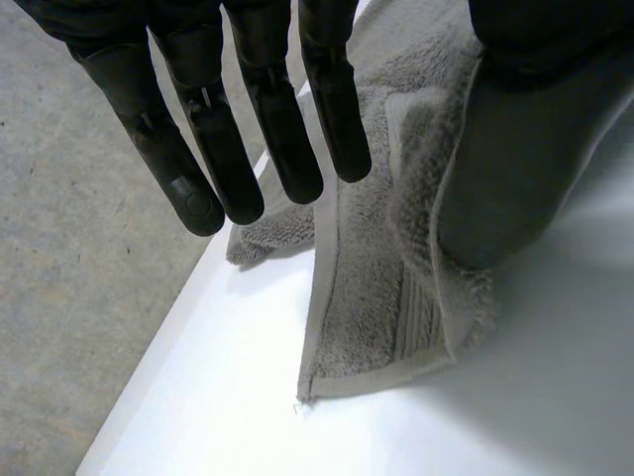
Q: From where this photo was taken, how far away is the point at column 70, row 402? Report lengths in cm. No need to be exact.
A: 56 centimetres
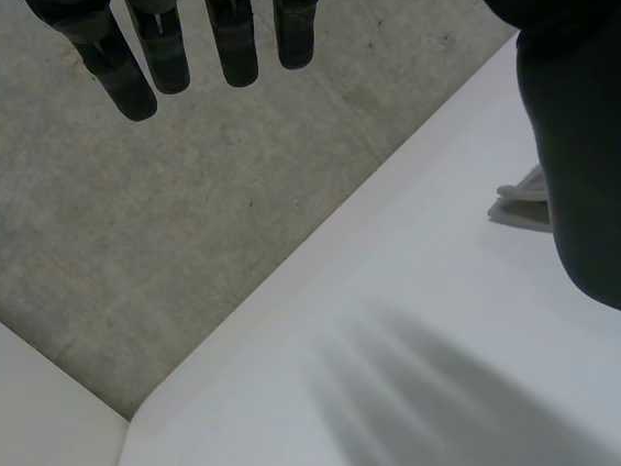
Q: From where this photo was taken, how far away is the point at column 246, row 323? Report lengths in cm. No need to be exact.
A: 57 centimetres
